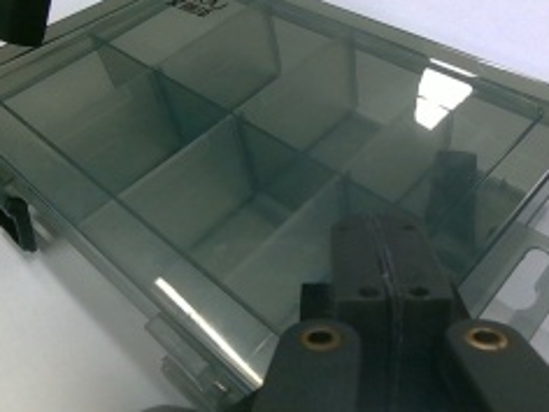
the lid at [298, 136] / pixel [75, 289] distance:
10.0 centimetres
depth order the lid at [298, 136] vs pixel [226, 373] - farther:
the lid at [298, 136]
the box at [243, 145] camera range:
17.4 centimetres
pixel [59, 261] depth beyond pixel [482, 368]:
14.4 centimetres
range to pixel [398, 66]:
18.6 centimetres
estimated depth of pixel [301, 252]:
12.4 centimetres
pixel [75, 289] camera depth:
19.4 centimetres
